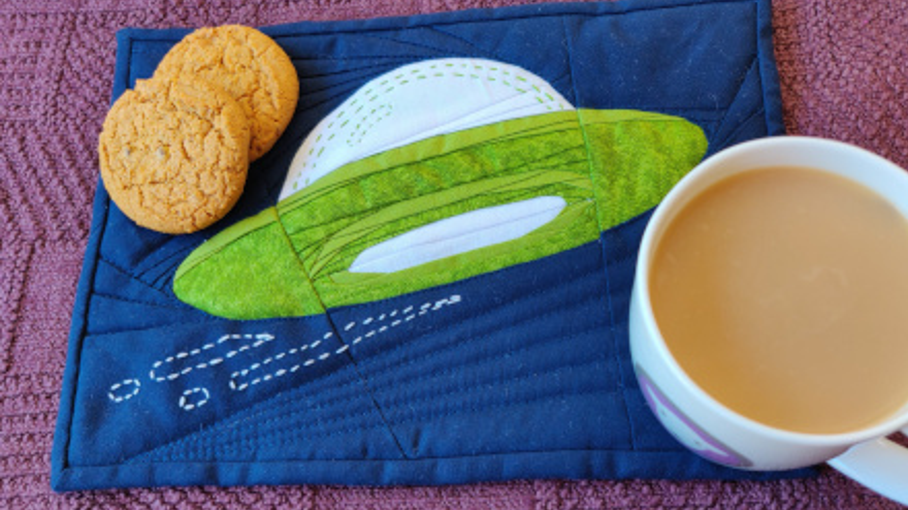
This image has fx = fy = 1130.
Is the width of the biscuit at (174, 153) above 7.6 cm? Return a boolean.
False
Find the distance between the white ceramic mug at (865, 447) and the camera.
33.4 cm.
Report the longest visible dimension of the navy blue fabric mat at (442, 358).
28.5 cm.
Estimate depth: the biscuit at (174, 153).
39.2 cm.
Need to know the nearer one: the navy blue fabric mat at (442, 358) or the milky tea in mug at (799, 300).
The milky tea in mug.
